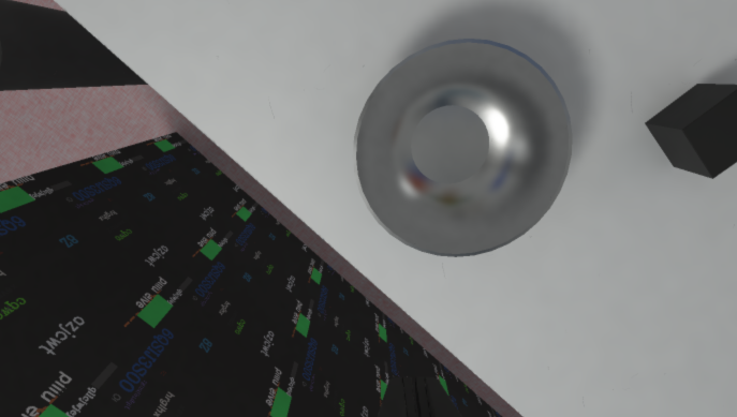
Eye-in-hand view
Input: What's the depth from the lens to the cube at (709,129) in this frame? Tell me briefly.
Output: Somewhere near 39.1 centimeters.
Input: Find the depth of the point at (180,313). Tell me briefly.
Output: 76.4 centimeters.
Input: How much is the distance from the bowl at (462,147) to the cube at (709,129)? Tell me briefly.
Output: Around 20.8 centimeters, point to point.
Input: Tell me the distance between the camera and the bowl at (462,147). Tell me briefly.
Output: The camera is 45.0 centimeters from the bowl at (462,147).
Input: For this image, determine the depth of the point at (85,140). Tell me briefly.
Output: I'd estimate 131.8 centimeters.
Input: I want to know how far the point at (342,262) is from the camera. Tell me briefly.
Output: The depth is 142.1 centimeters.
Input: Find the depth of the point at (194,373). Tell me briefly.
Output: Its depth is about 68.8 centimeters.
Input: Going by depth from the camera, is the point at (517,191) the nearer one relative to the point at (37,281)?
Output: Yes
